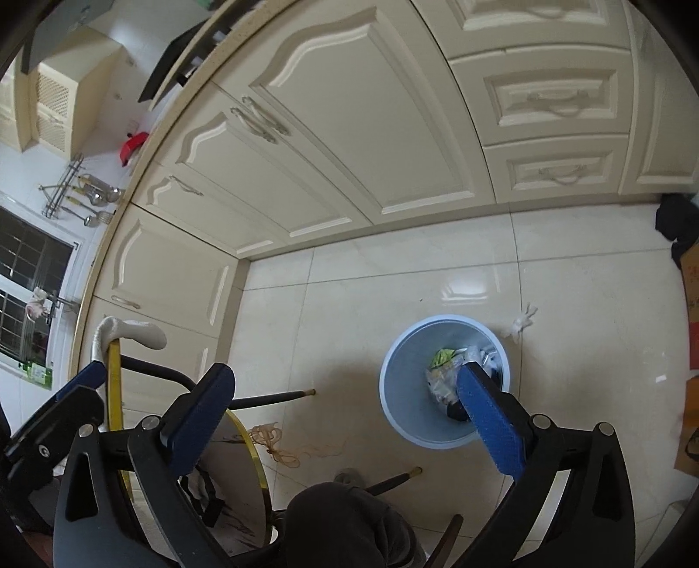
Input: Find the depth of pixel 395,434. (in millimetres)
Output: 697
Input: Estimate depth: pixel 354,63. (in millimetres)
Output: 359
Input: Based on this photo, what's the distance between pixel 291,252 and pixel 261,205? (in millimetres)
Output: 402
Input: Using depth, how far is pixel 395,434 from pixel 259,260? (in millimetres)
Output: 1087
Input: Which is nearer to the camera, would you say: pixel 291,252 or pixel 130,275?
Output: pixel 130,275
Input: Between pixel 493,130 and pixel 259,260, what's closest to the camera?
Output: pixel 493,130
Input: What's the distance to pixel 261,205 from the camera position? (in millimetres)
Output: 868
